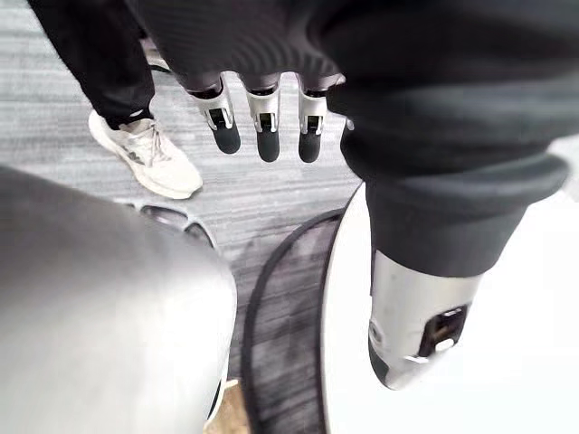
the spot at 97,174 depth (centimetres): 60.3
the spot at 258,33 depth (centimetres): 6.7
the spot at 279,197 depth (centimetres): 70.7
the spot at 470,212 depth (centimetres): 6.0
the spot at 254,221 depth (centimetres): 66.6
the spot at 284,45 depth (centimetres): 7.0
